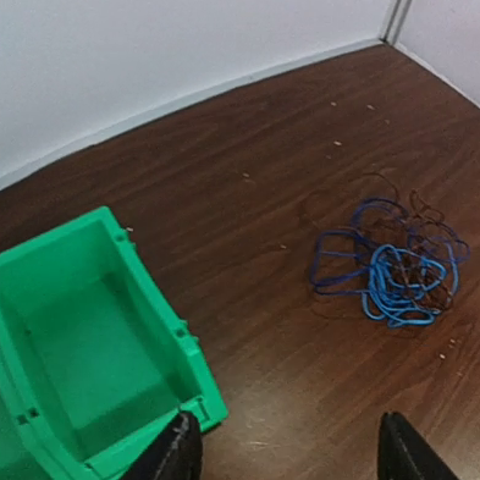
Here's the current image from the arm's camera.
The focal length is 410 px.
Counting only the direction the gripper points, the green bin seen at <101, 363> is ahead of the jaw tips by 162 mm.
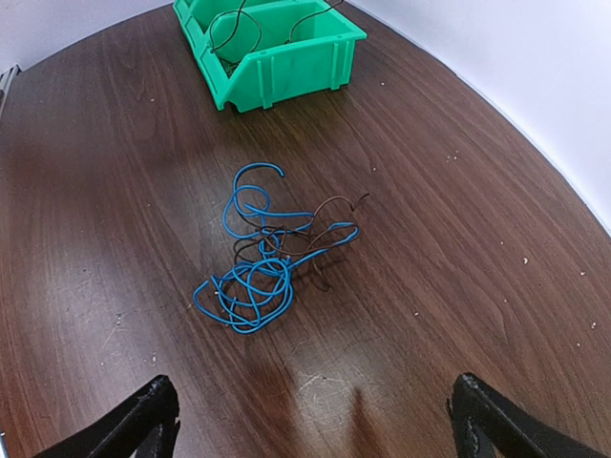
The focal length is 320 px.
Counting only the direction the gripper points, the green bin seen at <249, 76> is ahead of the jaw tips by 282 mm.
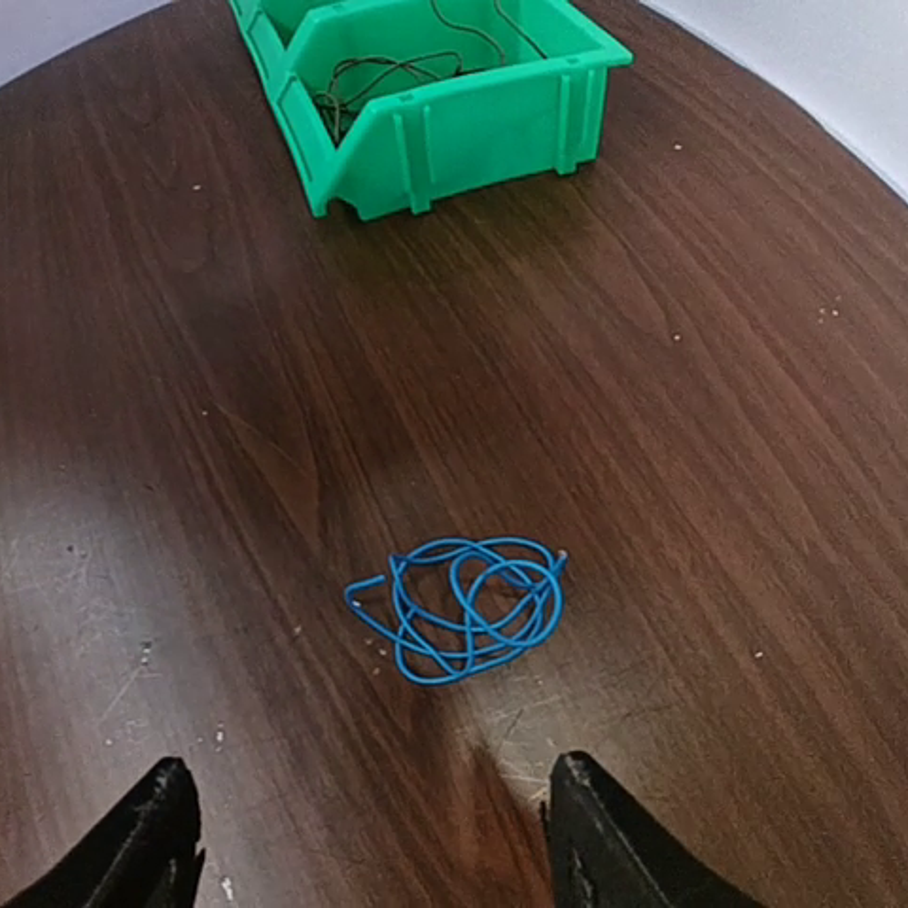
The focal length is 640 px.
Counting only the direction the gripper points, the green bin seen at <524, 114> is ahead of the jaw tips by 274 mm.
